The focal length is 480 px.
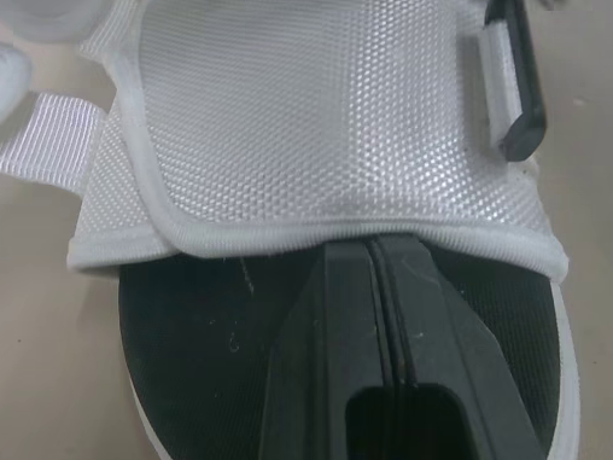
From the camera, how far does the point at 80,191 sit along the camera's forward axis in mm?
126

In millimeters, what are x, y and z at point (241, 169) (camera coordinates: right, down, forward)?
(-14, -13, 103)

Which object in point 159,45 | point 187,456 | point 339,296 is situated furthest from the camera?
point 159,45

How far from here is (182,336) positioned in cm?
10.6

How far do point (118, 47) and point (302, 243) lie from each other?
91 millimetres

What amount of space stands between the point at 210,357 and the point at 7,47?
0.099m

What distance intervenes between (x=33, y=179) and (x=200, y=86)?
5.0cm

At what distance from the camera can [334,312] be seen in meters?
0.064

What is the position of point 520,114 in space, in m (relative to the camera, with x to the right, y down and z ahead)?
(0.039, -0.021, 0.086)

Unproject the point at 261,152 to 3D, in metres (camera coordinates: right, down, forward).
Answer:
(-0.010, -0.017, 0.103)

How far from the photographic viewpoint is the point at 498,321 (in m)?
0.092

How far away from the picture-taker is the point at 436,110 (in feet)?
0.324

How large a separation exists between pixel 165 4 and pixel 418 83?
8.4cm

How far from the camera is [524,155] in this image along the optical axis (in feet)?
0.291

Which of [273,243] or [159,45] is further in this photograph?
[159,45]

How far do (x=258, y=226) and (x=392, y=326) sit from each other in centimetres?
4.1

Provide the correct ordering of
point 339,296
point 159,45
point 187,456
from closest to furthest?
point 339,296
point 187,456
point 159,45

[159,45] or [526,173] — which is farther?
[159,45]

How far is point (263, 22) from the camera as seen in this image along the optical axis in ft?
0.404

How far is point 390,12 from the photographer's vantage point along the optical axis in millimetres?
110

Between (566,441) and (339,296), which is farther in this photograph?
(566,441)

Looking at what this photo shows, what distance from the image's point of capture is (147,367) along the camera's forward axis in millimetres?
105

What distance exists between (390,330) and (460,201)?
39 mm
